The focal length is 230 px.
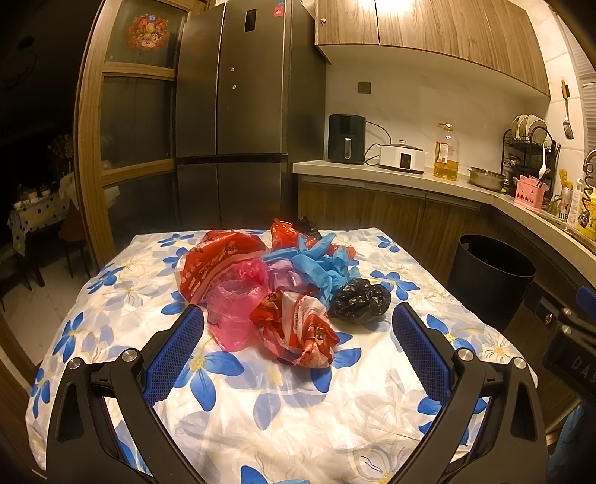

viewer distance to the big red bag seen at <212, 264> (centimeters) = 31
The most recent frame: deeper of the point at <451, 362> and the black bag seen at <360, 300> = black bag seen at <360, 300>
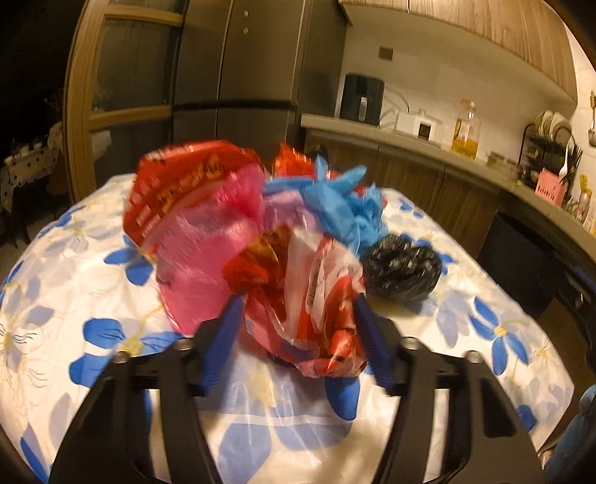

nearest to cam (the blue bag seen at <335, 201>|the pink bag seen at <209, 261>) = pink bag
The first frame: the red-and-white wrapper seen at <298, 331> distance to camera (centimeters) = 23
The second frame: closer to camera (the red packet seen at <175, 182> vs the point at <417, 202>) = red packet seen at <175, 182>
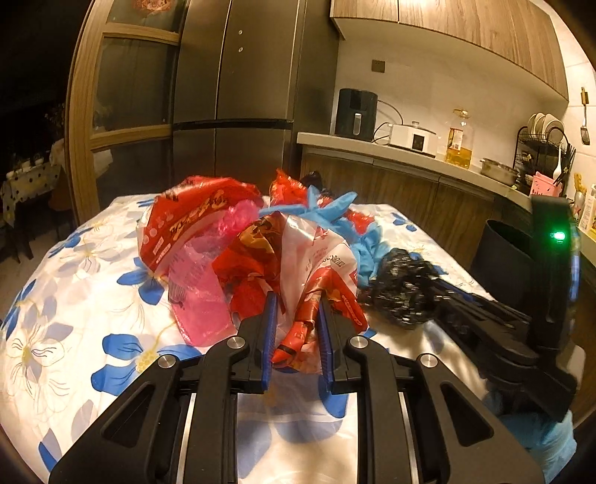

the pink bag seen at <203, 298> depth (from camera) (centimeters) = 16
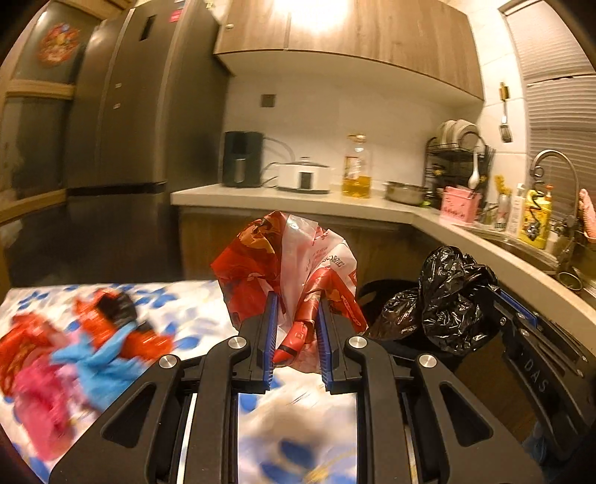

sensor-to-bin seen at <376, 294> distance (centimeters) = 43
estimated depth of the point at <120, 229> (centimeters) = 76
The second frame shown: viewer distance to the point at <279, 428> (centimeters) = 10
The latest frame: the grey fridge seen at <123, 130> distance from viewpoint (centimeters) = 63
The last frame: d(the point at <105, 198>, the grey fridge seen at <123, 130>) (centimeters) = 30
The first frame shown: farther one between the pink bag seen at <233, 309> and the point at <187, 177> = point at <187, 177>
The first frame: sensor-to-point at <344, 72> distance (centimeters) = 123
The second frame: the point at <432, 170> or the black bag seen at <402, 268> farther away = point at <432, 170>
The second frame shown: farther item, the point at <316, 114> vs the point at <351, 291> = point at <316, 114>
